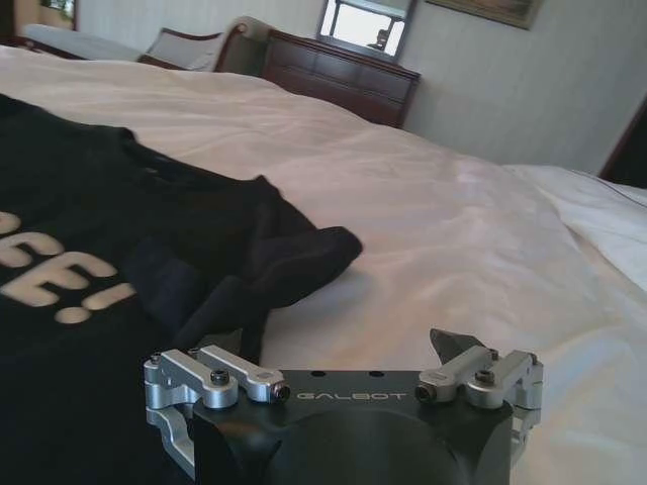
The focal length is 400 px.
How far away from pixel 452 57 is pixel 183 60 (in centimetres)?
224.3

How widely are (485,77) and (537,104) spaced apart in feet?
1.467

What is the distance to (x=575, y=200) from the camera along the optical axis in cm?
87.3

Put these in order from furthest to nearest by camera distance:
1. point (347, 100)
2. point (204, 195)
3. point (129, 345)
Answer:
point (347, 100) → point (204, 195) → point (129, 345)

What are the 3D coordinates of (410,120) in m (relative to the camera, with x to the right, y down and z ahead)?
(0.770, -1.053, 3.308)

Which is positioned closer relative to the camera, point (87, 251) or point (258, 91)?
point (87, 251)

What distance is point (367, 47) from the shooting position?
10.448 ft

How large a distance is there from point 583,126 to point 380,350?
3517 millimetres

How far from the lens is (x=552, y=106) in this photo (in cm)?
300.9

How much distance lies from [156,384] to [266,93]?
1.284 m

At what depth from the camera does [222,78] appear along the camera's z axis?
128.2cm

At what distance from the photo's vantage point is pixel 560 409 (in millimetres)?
254

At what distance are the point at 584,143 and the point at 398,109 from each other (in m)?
1.504

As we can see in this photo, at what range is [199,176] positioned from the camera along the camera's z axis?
40.4 cm

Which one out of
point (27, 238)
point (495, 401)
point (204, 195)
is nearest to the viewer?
point (495, 401)

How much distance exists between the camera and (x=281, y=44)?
9.526 ft

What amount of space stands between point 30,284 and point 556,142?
3603 mm

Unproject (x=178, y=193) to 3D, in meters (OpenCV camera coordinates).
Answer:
(-0.133, -0.050, 0.375)

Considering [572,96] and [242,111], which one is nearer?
[242,111]

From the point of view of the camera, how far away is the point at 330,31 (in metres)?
3.181

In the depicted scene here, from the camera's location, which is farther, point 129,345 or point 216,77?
point 216,77

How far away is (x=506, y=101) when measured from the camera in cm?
307.7

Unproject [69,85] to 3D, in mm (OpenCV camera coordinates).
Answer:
(-410, -265, 645)
